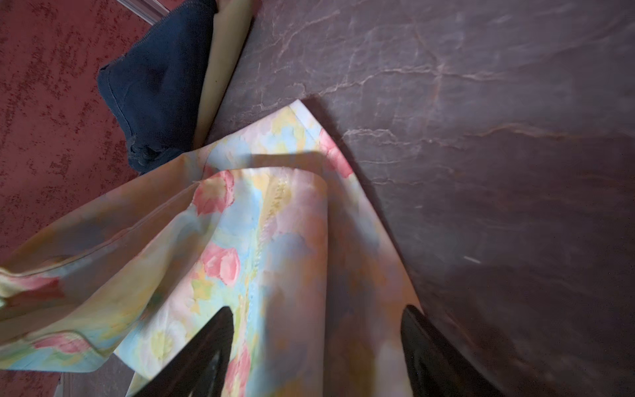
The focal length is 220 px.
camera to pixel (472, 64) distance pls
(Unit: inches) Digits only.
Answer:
4.6
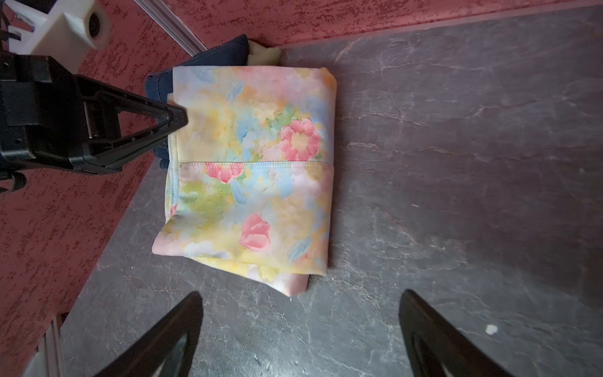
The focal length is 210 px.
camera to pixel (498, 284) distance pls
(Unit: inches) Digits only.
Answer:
6.3
